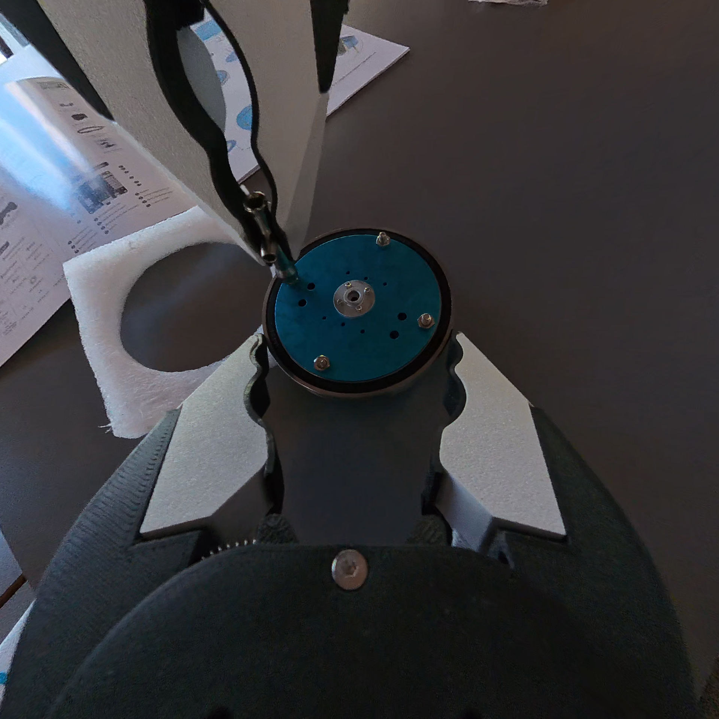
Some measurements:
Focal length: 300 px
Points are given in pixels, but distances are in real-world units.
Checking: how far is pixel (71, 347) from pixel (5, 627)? 819 millimetres
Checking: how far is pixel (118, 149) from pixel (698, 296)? 402 millimetres
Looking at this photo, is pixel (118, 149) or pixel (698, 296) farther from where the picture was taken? pixel (118, 149)
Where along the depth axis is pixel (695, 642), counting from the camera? 107 millimetres
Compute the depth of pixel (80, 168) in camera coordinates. 234 millimetres
